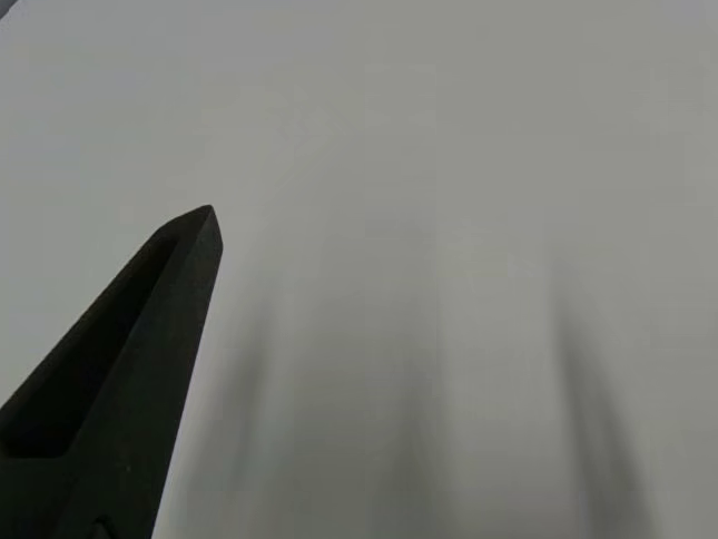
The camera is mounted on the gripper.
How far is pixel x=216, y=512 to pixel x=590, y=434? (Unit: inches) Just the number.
4.4
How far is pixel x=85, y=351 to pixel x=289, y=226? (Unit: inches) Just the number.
8.0
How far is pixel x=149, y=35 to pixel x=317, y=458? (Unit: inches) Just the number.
11.9
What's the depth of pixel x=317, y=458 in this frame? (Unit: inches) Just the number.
8.6
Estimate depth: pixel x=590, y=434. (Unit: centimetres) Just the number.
21.1
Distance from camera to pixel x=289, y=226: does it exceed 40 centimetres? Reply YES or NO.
NO
